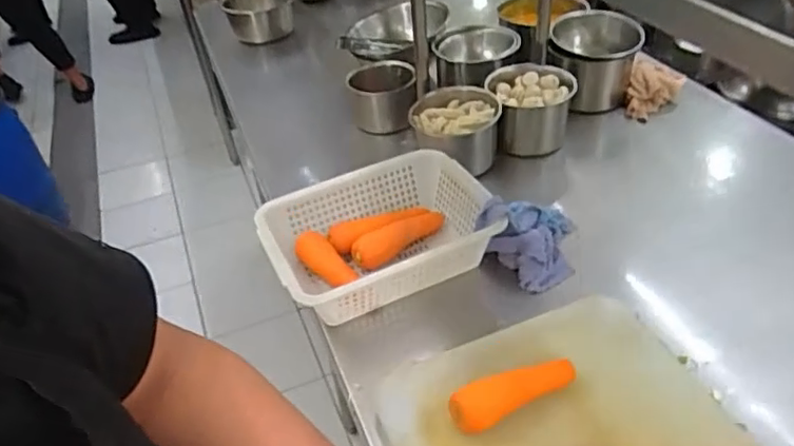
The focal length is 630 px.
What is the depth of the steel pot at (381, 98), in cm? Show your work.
Edges: (382, 60), (382, 136)
Physical size ≈ 14.6 cm
Size in pixels = 136 - 60 = 76 px
Distance = focal length × physical size / size in pixels = 630 × 14.6 / 76 = 121.0 cm
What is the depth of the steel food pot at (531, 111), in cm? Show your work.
Edges: (529, 62), (529, 158)
Physical size ≈ 17.2 cm
Size in pixels = 158 - 62 = 96 px
Distance = focal length × physical size / size in pixels = 630 × 17.2 / 96 = 112.9 cm
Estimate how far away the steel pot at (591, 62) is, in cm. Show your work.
Edges: (595, 9), (595, 115)
Physical size ≈ 20.6 cm
Size in pixels = 115 - 9 = 106 px
Distance = focal length × physical size / size in pixels = 630 × 20.6 / 106 = 122.4 cm
